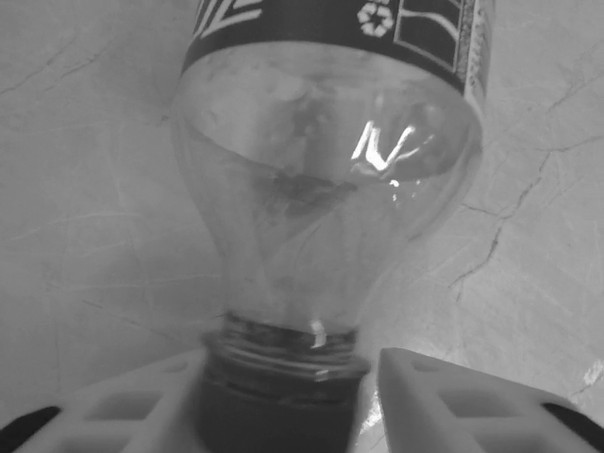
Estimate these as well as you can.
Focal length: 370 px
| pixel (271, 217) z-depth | 91 mm. |
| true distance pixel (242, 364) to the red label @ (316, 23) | 71 mm. |
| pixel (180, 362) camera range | 81 mm. |
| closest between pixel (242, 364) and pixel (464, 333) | Pixel (242, 364). |
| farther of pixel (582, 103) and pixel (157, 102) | Pixel (582, 103). |
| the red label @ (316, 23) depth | 76 mm. |
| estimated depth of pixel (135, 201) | 96 mm. |
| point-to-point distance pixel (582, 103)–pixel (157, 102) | 156 mm. |
